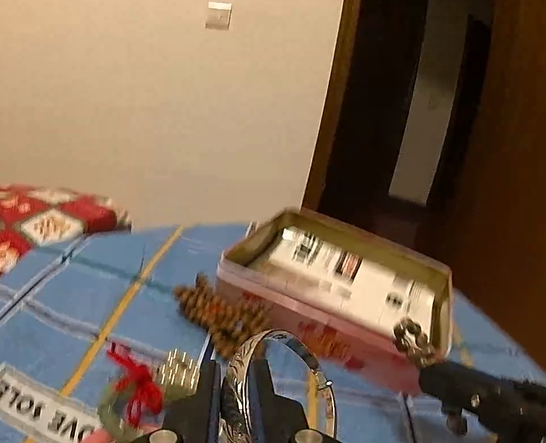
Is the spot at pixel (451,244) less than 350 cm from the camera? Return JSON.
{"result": true}
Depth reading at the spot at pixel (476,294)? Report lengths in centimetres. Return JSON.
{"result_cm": 128}
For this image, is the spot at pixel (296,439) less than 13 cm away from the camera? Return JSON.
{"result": true}
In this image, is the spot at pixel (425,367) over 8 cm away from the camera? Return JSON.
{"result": true}
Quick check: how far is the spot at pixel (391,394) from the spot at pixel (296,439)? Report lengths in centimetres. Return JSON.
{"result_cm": 20}
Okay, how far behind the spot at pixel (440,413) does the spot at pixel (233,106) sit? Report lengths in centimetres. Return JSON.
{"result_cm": 103}
